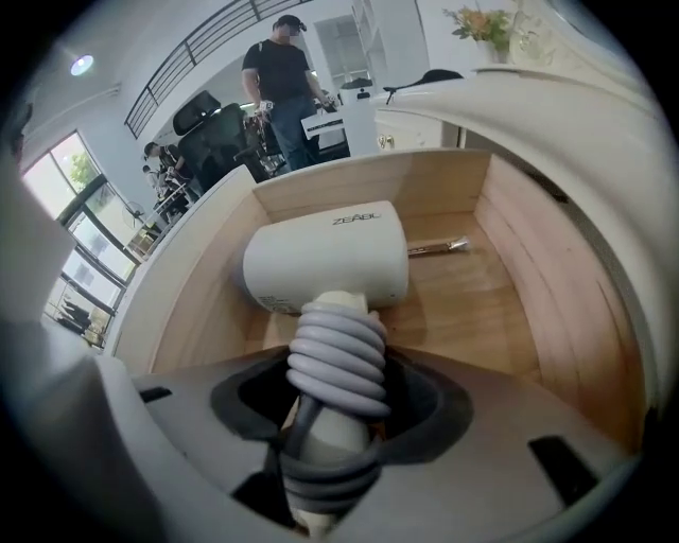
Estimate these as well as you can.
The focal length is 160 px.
1. Give a pixel on the open drawer, and its distance along the optical axis in centimetres. Write "absent" for anything that's not in the picture.
x=202, y=293, 10.1 centimeters
2. Can the camera see the hair dryer right now?
yes
3. Distance of point x=383, y=335 from the lens?
around 8.1 centimeters
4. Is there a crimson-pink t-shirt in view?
no
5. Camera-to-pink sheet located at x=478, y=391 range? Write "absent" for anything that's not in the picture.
absent
